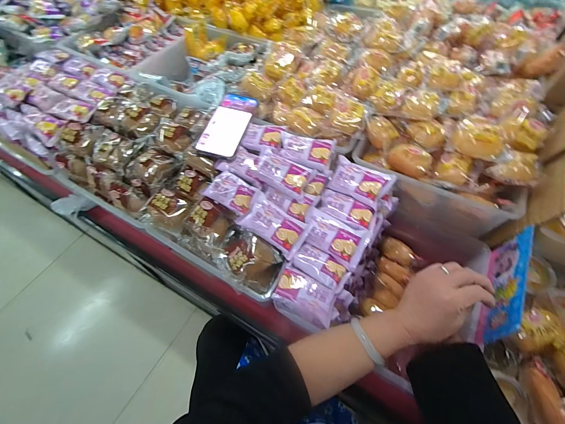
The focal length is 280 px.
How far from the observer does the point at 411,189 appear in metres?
0.527

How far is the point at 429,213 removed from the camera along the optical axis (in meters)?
0.548

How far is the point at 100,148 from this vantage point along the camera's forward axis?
600 millimetres

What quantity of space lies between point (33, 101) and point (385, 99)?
827 mm

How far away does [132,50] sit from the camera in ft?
2.730

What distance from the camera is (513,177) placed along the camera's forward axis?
45.0 centimetres

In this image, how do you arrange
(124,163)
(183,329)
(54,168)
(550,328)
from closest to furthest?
(550,328)
(124,163)
(54,168)
(183,329)

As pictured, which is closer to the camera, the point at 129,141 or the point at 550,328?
the point at 550,328

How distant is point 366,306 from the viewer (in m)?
0.526

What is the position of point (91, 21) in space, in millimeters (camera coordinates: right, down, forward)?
(-577, -573, 849)

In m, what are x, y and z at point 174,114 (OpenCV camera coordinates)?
(-0.245, -0.220, 0.638)

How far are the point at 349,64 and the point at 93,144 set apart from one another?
0.588 m

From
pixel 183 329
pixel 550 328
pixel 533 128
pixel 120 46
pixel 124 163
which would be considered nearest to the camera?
pixel 550 328

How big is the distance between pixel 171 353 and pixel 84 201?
26.85 inches

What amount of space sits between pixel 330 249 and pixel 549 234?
32.5cm

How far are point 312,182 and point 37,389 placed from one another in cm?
163.6

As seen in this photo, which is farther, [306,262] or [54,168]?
[54,168]

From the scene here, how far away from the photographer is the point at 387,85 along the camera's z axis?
567mm

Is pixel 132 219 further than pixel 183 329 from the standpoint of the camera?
No

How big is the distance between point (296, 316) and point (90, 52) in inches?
35.77

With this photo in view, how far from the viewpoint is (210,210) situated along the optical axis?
0.498 m

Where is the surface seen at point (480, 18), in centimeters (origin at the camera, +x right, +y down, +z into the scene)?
(51.3, -50.2, 73.0)

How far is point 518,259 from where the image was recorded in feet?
1.343
